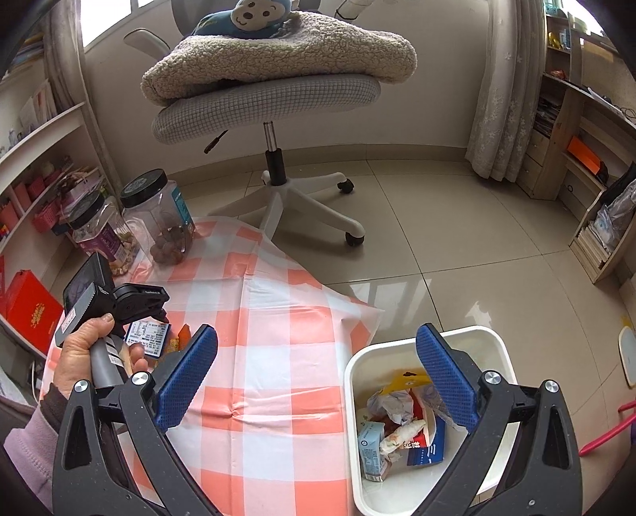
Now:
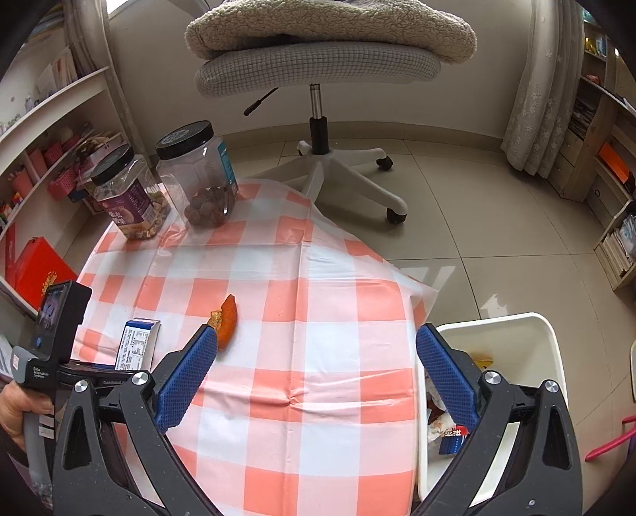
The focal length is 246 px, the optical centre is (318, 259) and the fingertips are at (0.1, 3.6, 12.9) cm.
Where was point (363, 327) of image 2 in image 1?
[295, 349]
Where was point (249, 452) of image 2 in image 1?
[203, 456]
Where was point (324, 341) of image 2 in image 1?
[261, 362]
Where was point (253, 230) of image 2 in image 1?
[206, 266]
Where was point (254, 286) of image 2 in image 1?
[205, 316]
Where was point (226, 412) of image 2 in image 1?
[184, 422]
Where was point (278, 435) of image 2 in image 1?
[224, 442]
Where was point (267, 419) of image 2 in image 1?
[215, 429]
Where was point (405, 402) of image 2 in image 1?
[333, 416]
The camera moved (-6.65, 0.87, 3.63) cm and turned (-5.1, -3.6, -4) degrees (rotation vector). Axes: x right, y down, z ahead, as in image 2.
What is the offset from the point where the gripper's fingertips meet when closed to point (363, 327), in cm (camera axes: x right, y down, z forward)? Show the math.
Same point in image 1: (295, 349)
Lens distortion: too large to triangulate
Estimated depth: about 26.0 cm
Right of the camera: about 5.0 cm
Down from the camera: about 7.5 cm
From the fingertips = (right, down, depth) - fingertips = (5.0, 7.5, 26.0) - (0.1, 3.6, 12.9) = (4.9, 3.9, 13.1) cm
Between the fingers? no
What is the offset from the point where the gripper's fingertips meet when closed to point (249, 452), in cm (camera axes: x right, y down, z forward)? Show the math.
Same point in image 1: (203, 456)
Lens distortion: too large to triangulate
Estimated depth: about 18.0 cm
Right of the camera: about -6.8 cm
Down from the camera: about 19.2 cm
From the fingertips = (right, down, depth) - fingertips = (-6.8, 19.2, 18.0) - (0.1, 3.6, 12.9) = (-6.9, 15.6, 5.1) cm
Between the fingers? no
